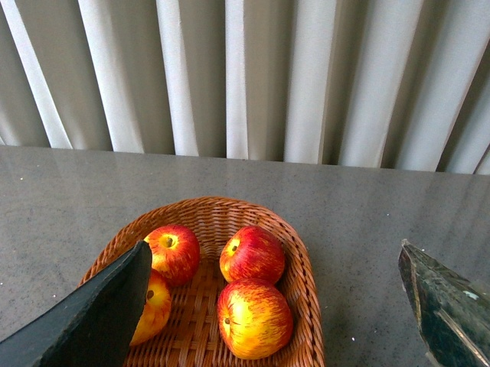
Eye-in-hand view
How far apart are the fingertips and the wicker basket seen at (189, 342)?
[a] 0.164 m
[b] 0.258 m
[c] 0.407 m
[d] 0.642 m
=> [b] 0.258 m
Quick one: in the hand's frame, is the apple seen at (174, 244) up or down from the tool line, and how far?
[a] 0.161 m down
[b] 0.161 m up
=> [a] 0.161 m down
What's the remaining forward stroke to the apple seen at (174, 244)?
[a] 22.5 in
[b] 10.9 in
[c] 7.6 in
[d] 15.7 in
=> [c] 7.6 in
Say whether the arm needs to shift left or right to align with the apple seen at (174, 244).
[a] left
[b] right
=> [a] left
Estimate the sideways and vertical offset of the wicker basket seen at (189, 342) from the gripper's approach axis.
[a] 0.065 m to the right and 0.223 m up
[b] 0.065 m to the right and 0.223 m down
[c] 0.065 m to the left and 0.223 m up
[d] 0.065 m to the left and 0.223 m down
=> [d] 0.065 m to the left and 0.223 m down
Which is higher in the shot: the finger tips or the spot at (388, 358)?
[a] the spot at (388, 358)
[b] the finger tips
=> [b] the finger tips
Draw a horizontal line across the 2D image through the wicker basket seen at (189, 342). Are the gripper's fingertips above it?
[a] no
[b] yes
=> [b] yes
